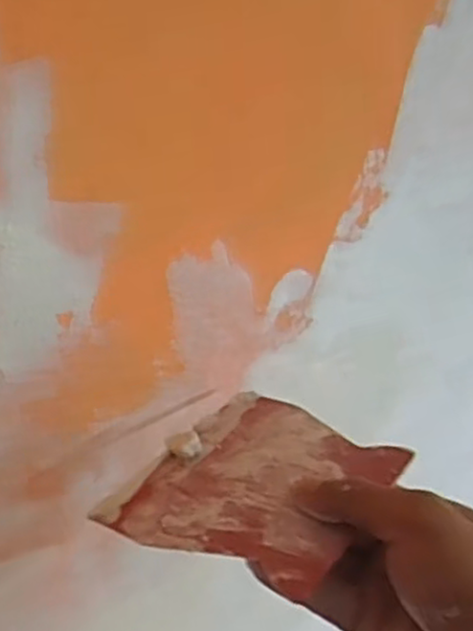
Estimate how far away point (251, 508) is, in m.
0.322
